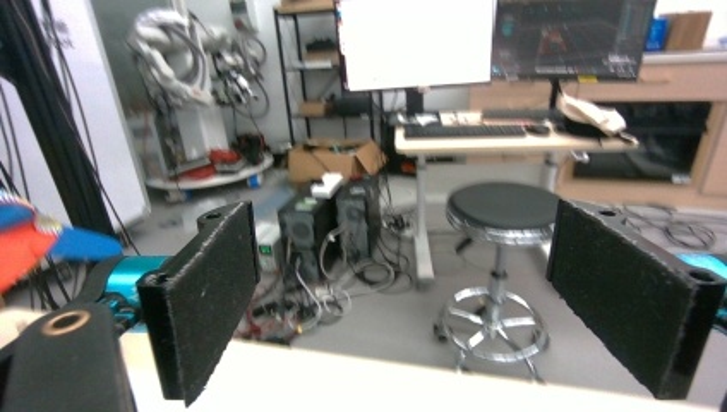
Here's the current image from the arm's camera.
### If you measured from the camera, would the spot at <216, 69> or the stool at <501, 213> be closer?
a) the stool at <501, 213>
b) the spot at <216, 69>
a

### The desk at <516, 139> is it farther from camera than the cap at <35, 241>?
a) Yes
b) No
a

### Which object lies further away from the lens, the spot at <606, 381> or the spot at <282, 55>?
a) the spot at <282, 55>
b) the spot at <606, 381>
a

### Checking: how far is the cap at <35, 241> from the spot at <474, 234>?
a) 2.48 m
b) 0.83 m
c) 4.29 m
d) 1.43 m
b

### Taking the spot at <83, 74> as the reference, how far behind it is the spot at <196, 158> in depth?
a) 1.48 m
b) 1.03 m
b

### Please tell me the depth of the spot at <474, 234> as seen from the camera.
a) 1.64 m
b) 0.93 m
b

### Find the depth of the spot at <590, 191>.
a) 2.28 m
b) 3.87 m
a

